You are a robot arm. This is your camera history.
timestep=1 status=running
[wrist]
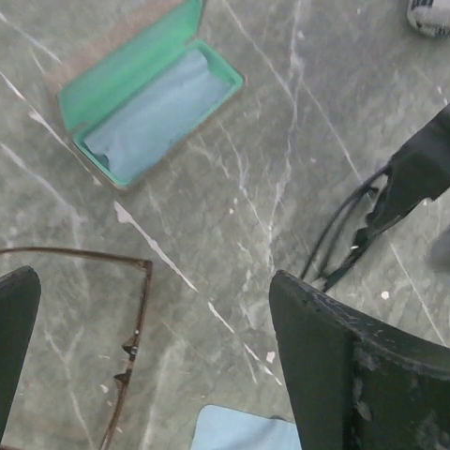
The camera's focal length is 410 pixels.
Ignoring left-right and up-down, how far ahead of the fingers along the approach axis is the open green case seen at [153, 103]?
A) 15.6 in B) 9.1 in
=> B
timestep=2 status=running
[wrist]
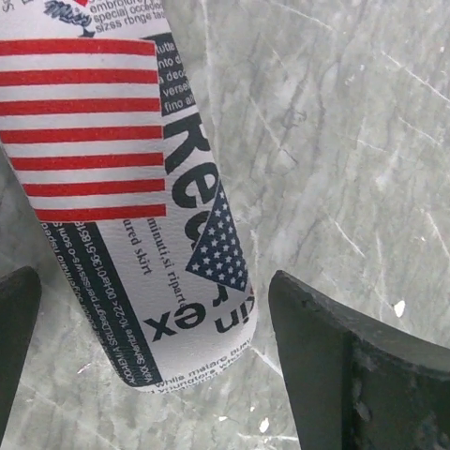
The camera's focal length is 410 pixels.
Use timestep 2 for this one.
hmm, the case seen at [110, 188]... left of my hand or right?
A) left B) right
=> A
